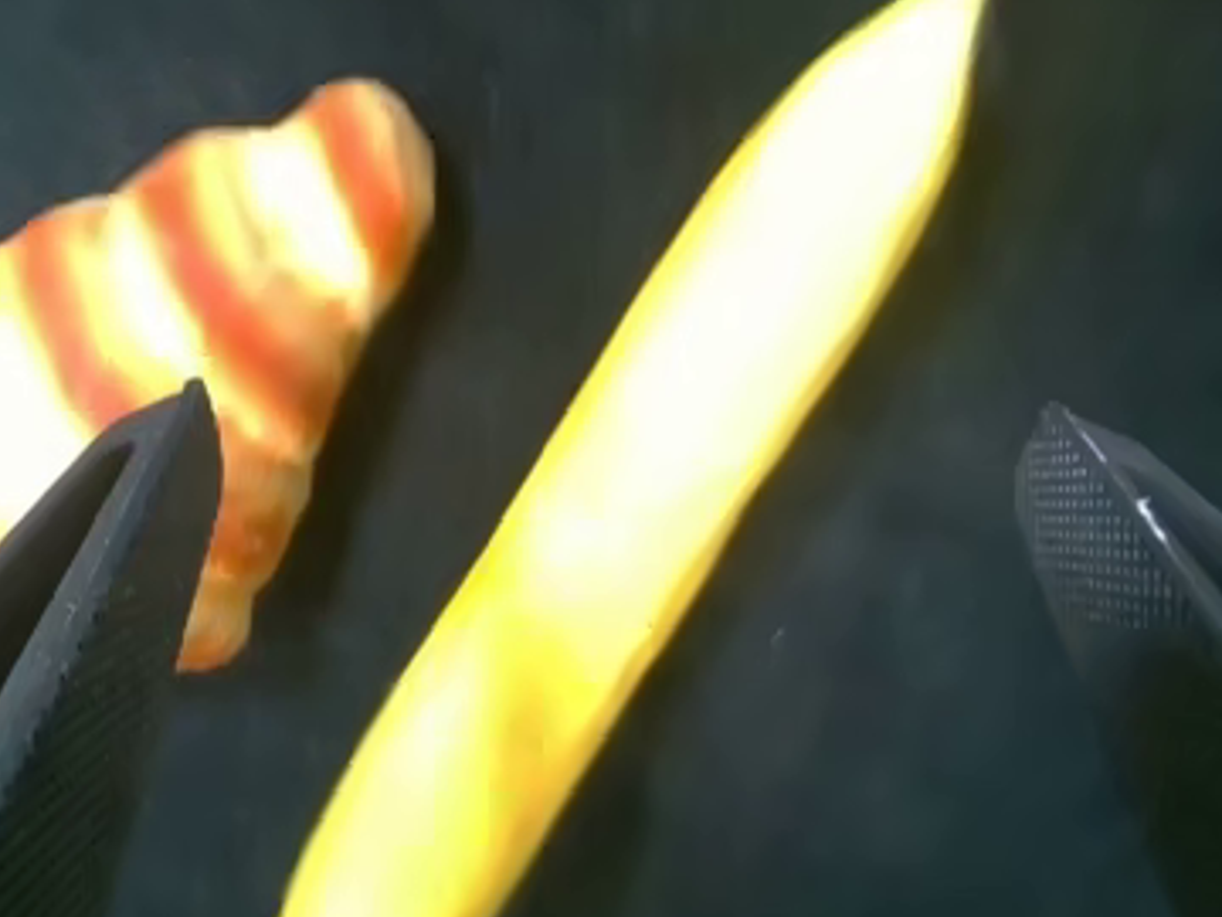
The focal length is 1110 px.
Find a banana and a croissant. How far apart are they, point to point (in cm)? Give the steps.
Banana: at (772, 276), depth ≈ 17.1 cm
Croissant: at (222, 273), depth ≈ 17.8 cm
Difference in the image plane ≈ 8.7 cm
Depth difference = 17.8 - 17.1 = 0.7 cm
Distance = sqrt(difference in the image plane^2 + depth difference^2) = sqrt(8.7^2 + 0.7^2) = 8.7 cm
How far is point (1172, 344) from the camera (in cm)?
19.2
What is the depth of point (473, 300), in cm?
20.8
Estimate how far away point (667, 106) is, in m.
0.20
